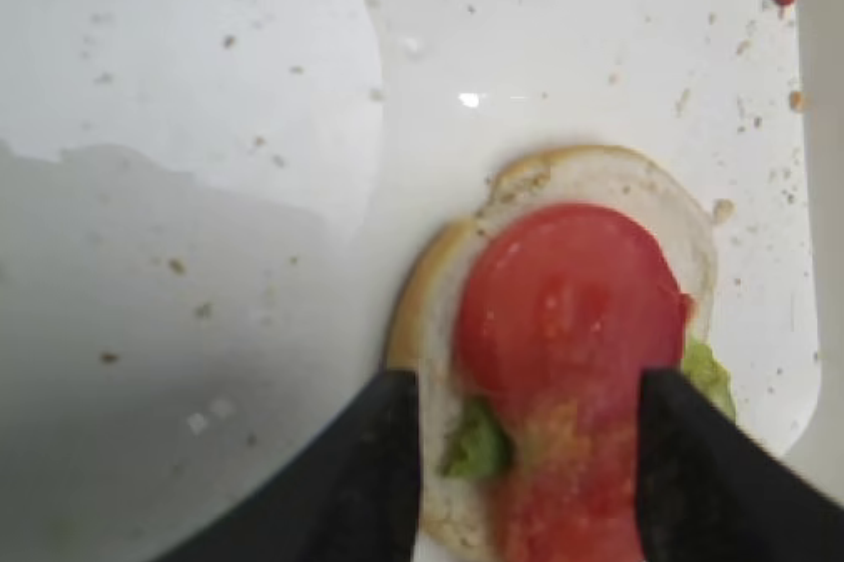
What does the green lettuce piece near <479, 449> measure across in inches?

That'd be about 0.5 inches.

